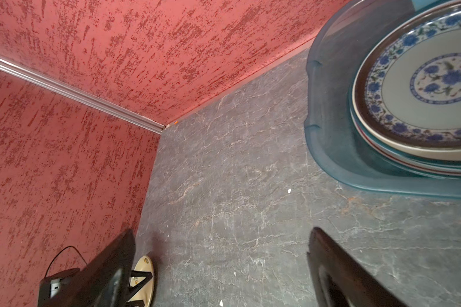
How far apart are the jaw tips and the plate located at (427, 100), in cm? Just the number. 27.1
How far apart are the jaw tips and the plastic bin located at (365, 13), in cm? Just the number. 33.4
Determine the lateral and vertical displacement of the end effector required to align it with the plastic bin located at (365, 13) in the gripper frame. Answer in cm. right by 20.6, then up by 9.8
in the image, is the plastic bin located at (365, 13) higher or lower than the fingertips higher
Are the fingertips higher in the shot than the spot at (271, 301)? yes
